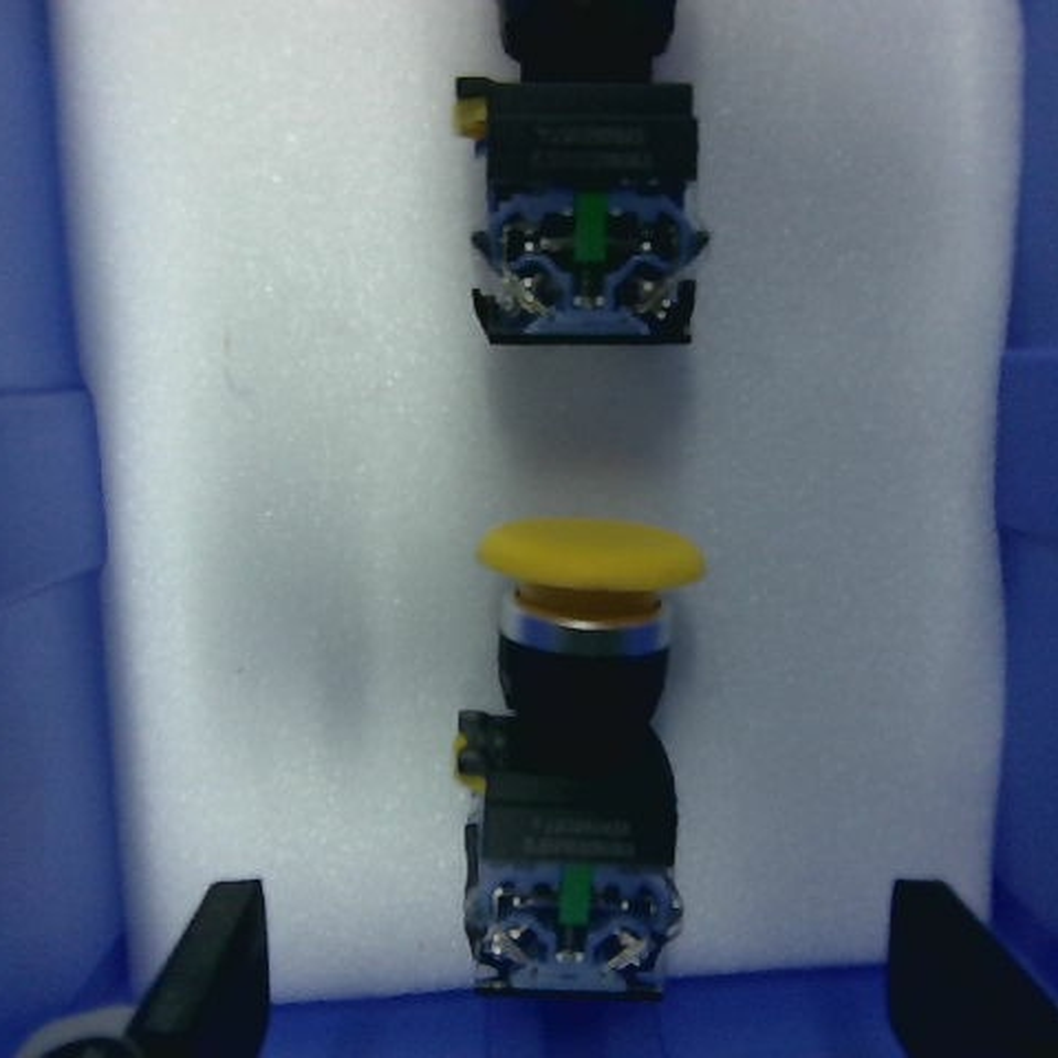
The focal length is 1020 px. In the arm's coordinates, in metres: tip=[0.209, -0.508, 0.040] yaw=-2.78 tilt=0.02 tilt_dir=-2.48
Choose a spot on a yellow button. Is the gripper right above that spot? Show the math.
Yellow button: at (554, 552)
Going straight down, the gripper lands at: (582, 872)
Gap right in the image ≈ -0.003 m
Gap up in the image ≈ 0.052 m
Image right, in the arm's axes = (cos(yaw), sin(yaw)) = (cos(-2.78), sin(-2.78)) = (-0.935, -0.354)
Image up, in the arm's axes = (-sin(yaw), cos(yaw)) = (0.354, -0.935)
Move = gap right * image right + gap up * image up = -0.003 * (-0.935, -0.354) + 0.052 * (0.354, -0.935) = (0.021, -0.048) m
Goal = tip + move = (0.209, -0.508) + (0.021, -0.048) = (0.230, -0.556) m
Distance to move = sqrt(0.021^2 + (-0.048)^2) = 0.052 m
Lined up (within 0.02 m)? 0.052 >= 0.02, so no
